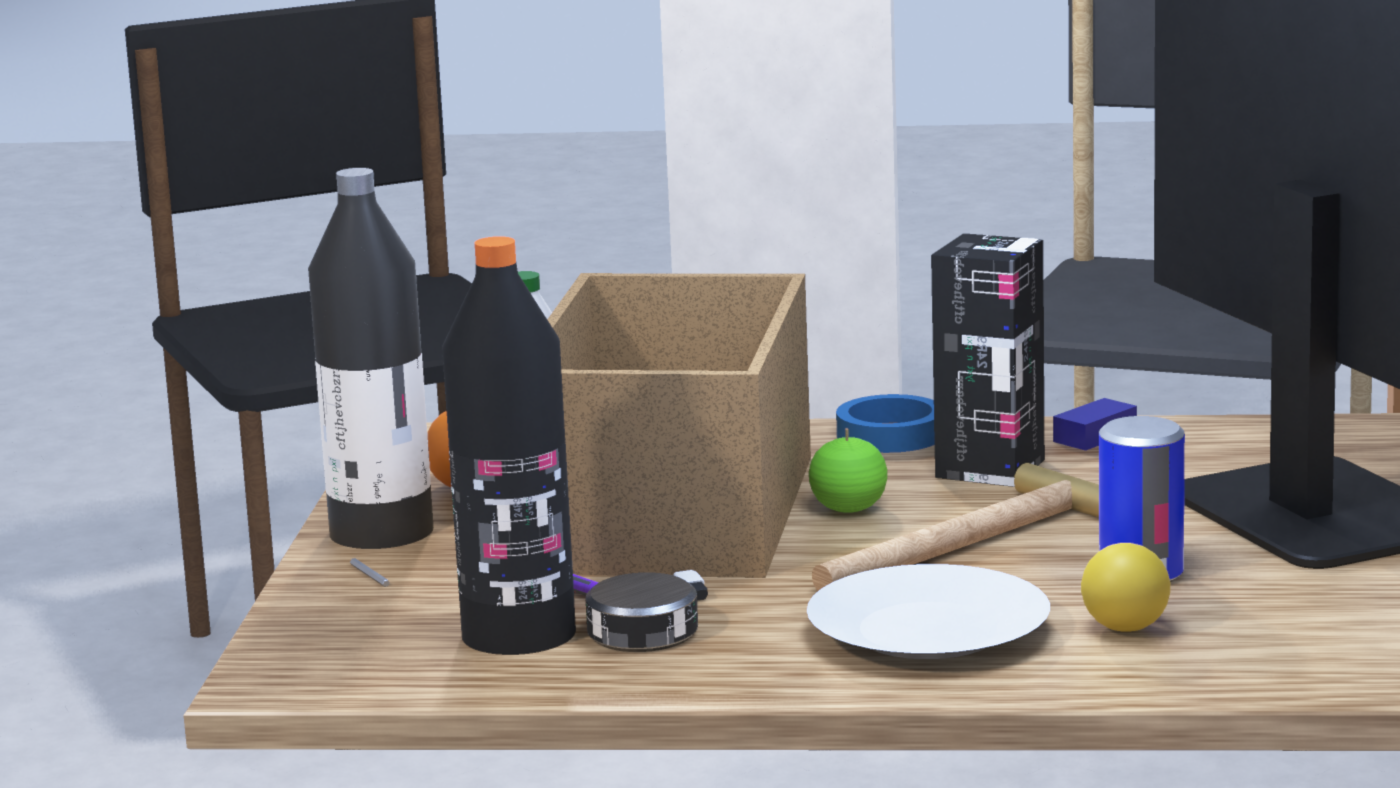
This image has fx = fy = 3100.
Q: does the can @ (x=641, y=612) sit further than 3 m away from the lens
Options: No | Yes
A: No
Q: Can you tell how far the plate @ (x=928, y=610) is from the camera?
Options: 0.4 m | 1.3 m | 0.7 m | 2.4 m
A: 2.4 m
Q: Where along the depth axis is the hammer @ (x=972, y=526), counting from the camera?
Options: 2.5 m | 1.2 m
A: 2.5 m
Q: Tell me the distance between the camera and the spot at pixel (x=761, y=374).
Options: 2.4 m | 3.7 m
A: 2.4 m
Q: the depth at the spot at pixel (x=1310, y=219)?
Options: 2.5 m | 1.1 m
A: 2.5 m
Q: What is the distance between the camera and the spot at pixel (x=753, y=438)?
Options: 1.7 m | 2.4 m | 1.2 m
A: 2.4 m
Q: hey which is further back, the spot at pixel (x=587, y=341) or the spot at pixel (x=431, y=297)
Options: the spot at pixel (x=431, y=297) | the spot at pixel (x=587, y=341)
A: the spot at pixel (x=431, y=297)
